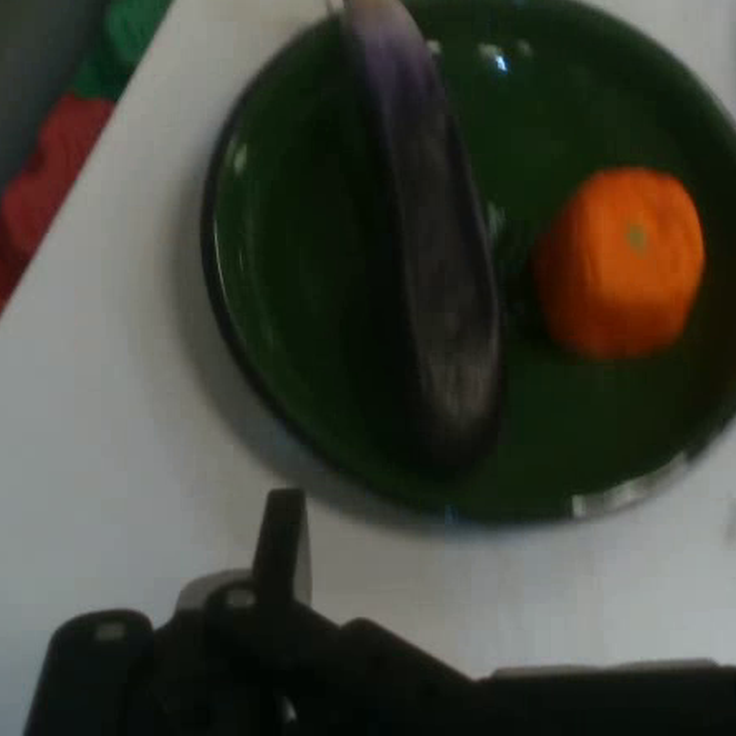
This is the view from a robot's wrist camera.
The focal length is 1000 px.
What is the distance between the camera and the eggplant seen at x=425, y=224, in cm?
The depth is 36.8cm.

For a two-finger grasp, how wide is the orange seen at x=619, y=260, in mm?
About 64mm across.

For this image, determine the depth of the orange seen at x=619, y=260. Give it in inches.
14.5in from the camera.

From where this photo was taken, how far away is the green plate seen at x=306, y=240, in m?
Looks like 0.403m.

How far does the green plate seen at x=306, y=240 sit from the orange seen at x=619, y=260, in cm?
Estimated: 12.2cm.

